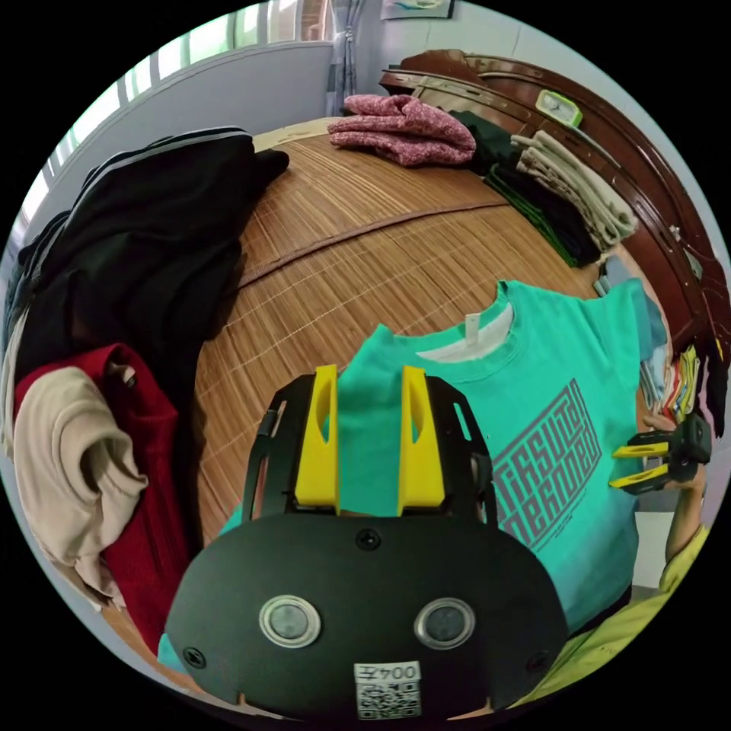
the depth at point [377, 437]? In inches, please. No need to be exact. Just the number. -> 8
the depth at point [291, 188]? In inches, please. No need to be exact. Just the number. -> 13
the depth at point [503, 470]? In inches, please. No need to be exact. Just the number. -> 8
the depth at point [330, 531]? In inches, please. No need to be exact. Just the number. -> 2
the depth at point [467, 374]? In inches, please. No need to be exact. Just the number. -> 9
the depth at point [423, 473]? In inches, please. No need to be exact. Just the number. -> 3
